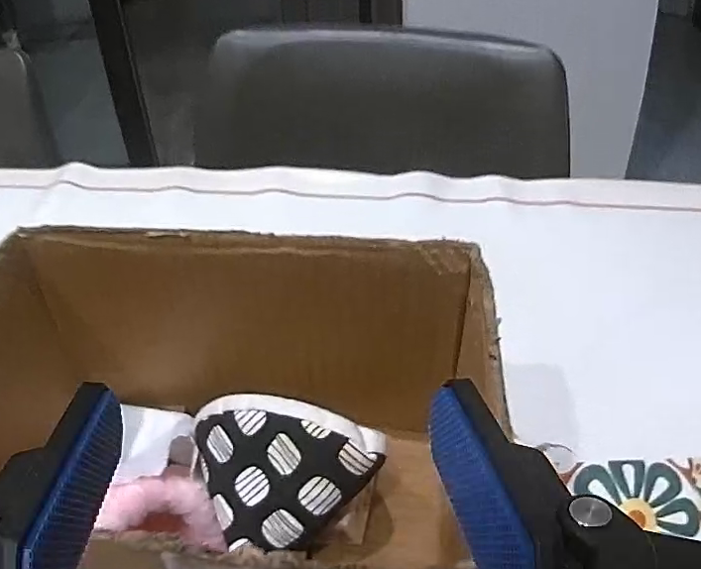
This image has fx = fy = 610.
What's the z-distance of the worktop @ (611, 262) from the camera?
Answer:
47.0cm, roughly.
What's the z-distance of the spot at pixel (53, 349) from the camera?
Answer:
31.8cm, roughly.
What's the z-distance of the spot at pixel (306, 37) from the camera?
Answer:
56.5cm, roughly.
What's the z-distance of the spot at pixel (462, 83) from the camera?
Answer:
54.9cm, roughly.
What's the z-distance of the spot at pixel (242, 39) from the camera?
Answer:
57.3cm, roughly.
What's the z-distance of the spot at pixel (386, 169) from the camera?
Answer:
59.0cm, roughly.
